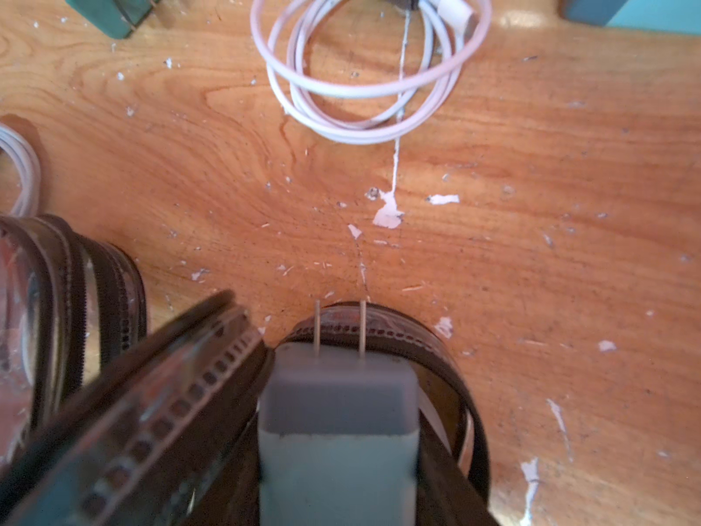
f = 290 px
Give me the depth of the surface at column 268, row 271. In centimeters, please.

About 12.2 cm from the camera.

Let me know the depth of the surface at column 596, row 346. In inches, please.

Estimated at 4.0 in.

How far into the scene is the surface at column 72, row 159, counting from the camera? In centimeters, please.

Maybe 14.1 cm.

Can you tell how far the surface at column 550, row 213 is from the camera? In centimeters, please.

Somewhere near 10.6 cm.

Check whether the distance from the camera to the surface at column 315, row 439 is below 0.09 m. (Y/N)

Y.

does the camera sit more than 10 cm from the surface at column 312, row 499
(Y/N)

N.

